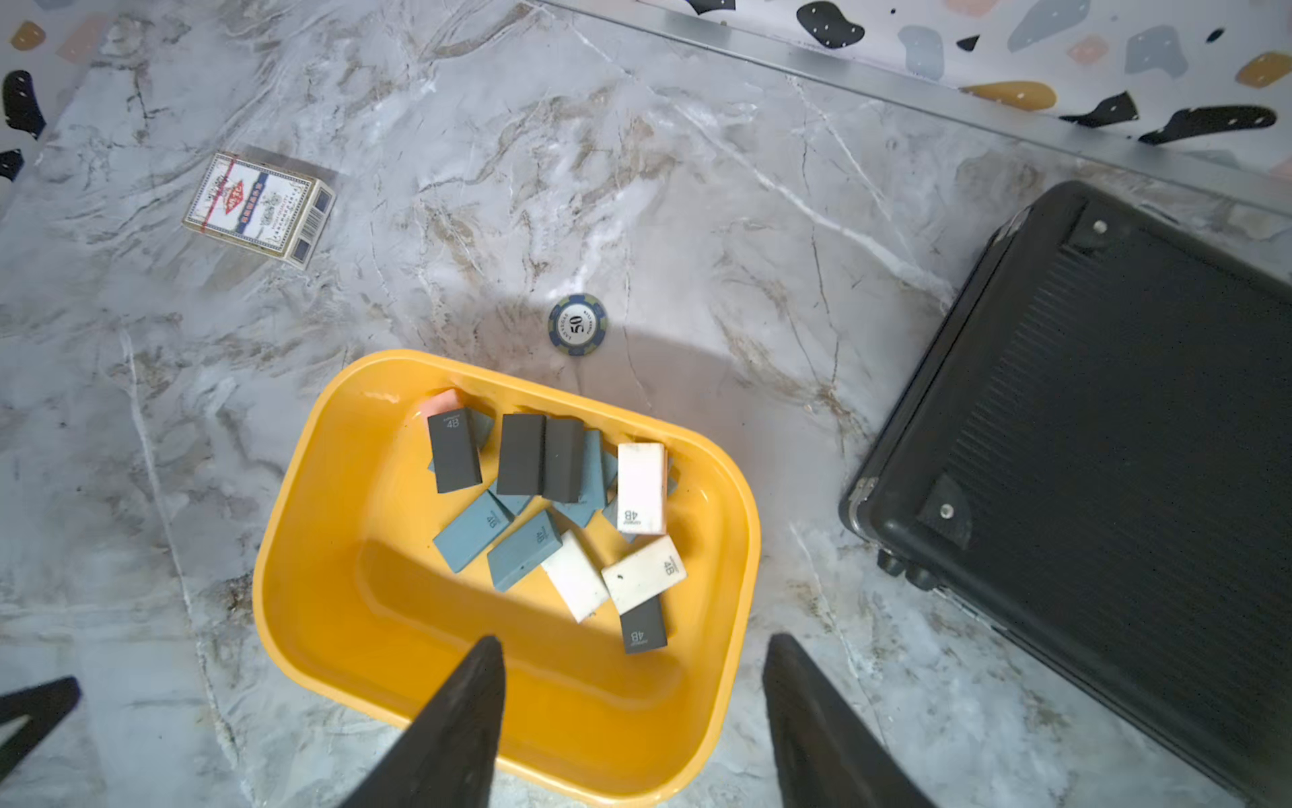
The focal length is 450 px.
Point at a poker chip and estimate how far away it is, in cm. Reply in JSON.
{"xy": [576, 323], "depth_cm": 30.6}
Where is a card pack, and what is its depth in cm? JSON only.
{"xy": [260, 210], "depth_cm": 32.1}
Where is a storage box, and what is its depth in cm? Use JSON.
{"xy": [334, 615], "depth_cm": 25.9}
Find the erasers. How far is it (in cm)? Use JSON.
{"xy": [522, 454], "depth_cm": 26.2}
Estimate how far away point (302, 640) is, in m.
0.24
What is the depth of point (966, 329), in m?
0.24
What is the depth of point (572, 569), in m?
0.27
